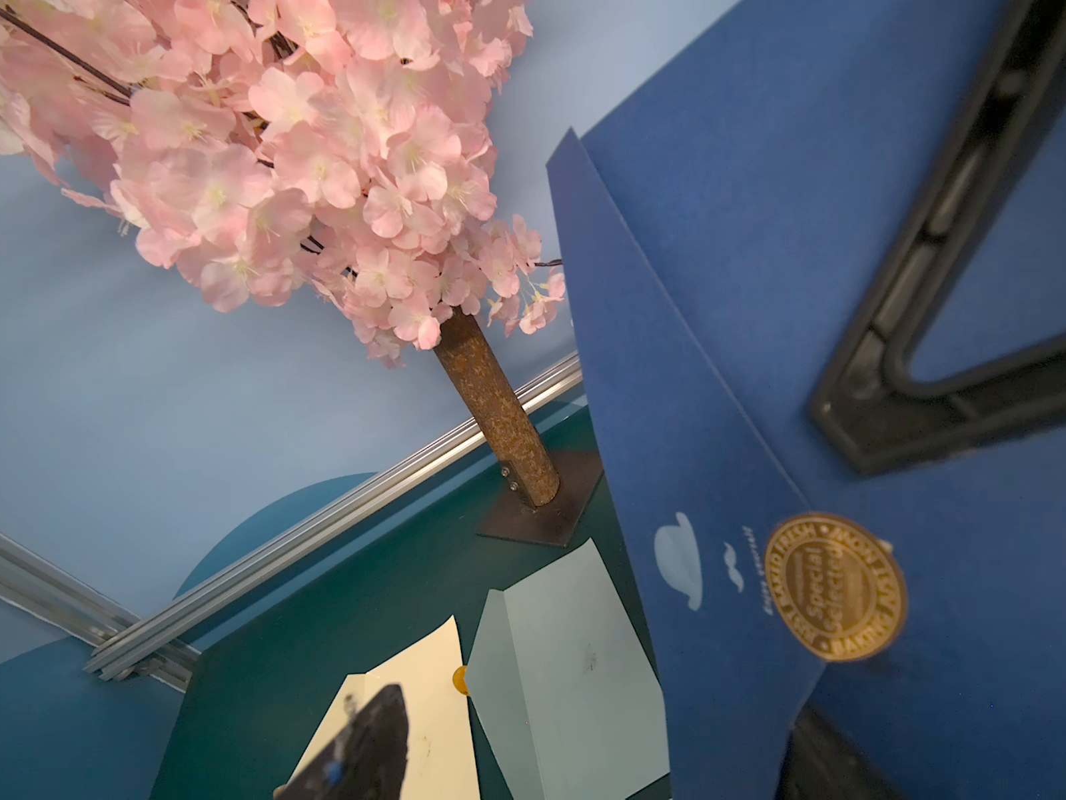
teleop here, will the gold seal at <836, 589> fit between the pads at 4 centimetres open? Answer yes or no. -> yes
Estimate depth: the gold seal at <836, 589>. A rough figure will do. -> The camera is 3 inches from the gold seal at <836, 589>.
